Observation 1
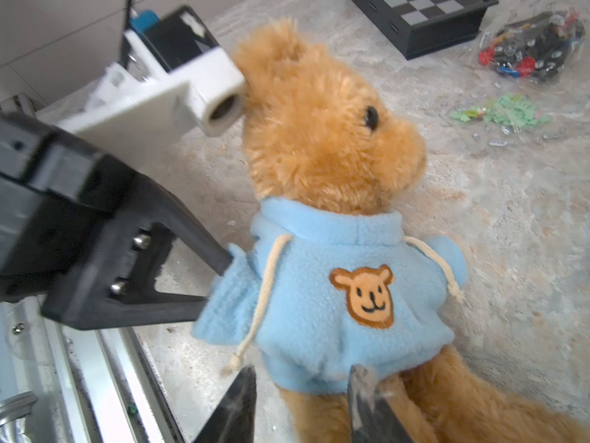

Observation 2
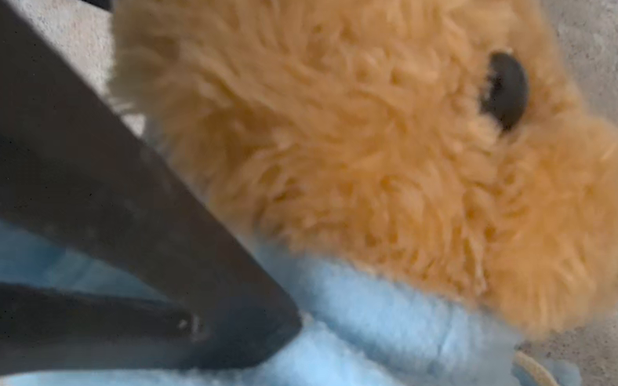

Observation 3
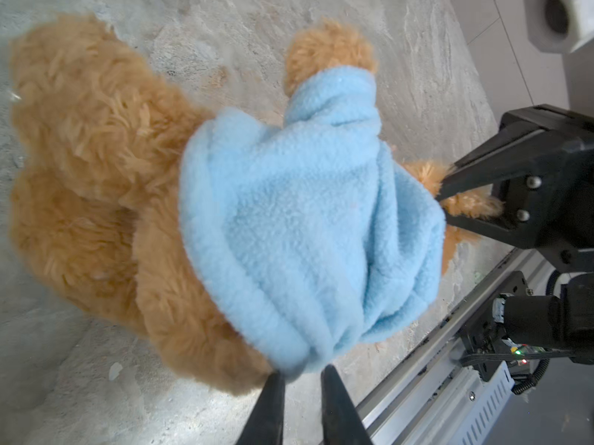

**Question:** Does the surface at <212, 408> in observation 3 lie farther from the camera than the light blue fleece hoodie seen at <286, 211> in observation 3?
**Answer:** Yes.

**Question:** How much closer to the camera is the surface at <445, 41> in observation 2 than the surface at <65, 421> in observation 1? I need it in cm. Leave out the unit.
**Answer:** 9.2

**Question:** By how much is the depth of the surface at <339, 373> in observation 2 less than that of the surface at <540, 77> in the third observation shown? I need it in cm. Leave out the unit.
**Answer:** 41.4

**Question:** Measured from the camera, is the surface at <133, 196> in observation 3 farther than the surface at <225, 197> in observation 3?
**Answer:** Yes.

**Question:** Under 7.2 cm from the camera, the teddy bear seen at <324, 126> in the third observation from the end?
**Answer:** No.

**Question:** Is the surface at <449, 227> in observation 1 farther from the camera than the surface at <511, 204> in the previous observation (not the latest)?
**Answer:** Yes.

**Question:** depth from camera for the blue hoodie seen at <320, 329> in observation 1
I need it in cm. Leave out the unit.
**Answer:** 11.5

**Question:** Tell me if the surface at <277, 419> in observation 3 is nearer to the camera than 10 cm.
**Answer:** Yes.

